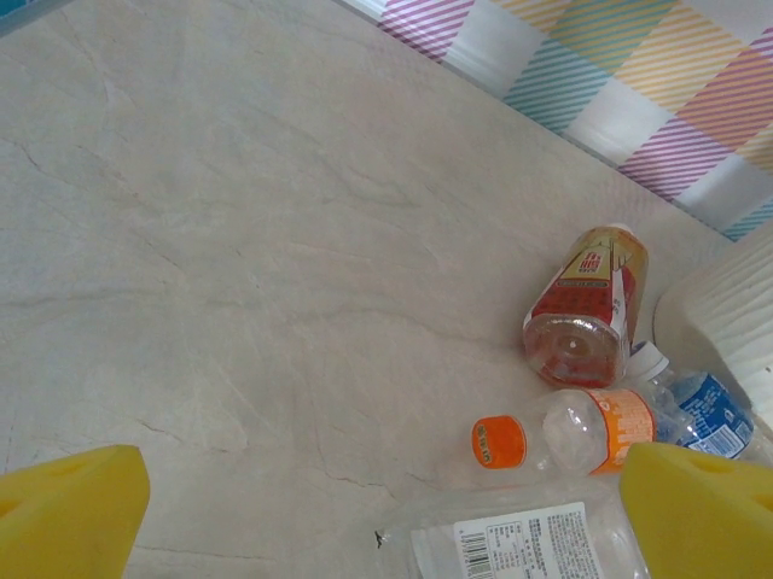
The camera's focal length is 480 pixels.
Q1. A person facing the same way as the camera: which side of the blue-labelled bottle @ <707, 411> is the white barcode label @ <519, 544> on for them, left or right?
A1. left

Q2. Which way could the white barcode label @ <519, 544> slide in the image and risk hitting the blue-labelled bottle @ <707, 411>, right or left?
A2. right

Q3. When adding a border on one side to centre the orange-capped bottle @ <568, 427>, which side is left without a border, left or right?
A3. left

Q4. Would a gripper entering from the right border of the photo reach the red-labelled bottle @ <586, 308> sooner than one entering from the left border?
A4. yes

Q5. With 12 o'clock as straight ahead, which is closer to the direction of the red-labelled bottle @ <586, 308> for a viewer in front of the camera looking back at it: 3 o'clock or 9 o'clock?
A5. 9 o'clock

